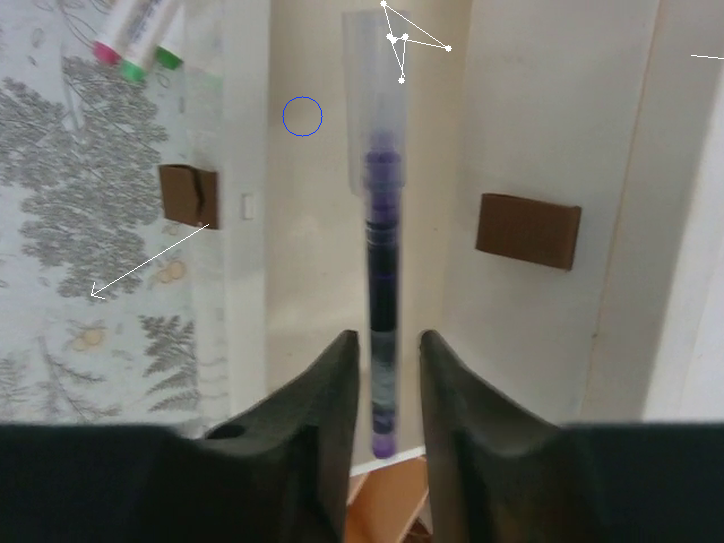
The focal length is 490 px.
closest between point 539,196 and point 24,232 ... Point 539,196.
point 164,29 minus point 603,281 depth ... 5 inches.
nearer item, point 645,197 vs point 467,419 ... Point 467,419.
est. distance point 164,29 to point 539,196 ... 9 inches.
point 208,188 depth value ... 7 inches.
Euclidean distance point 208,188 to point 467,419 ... 5 inches.
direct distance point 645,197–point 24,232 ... 11 inches.
